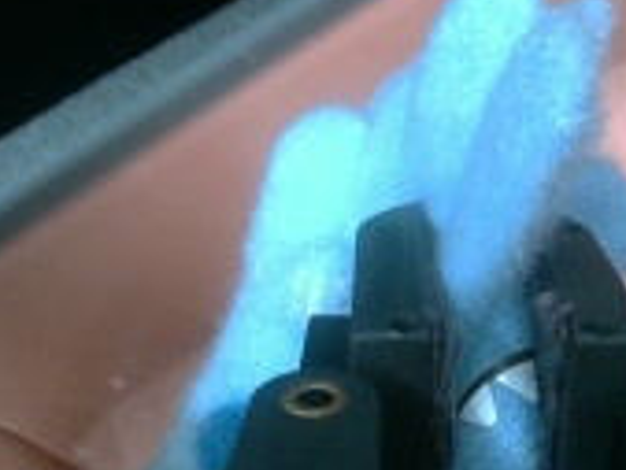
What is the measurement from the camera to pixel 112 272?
23.3 centimetres

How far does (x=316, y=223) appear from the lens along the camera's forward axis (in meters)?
0.103

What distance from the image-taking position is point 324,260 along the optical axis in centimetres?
9.9

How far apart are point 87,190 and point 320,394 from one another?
0.514 ft

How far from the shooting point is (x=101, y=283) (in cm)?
23.3

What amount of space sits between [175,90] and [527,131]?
0.479 ft

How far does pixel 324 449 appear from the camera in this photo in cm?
6.3

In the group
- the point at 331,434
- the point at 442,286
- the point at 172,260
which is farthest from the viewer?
the point at 172,260

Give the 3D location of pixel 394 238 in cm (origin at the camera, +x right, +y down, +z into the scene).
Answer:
(1.0, 0.0, 9.2)

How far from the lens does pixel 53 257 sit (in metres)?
0.221

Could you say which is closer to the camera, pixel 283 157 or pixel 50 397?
pixel 283 157

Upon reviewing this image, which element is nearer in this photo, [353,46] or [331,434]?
[331,434]

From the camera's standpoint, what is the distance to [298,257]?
100mm

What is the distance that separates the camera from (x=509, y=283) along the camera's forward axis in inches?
3.42

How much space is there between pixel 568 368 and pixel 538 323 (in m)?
0.010

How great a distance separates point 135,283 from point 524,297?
0.170 m

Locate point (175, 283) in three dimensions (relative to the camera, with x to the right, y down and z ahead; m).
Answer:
(-0.040, 0.014, 0.246)

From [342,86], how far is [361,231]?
140 mm

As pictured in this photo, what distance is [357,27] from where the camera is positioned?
0.726ft

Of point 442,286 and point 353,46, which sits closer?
point 442,286

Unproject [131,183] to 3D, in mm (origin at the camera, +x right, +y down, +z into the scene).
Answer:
(-47, -14, 219)

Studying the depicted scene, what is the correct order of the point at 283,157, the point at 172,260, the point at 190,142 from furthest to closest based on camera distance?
the point at 172,260
the point at 190,142
the point at 283,157
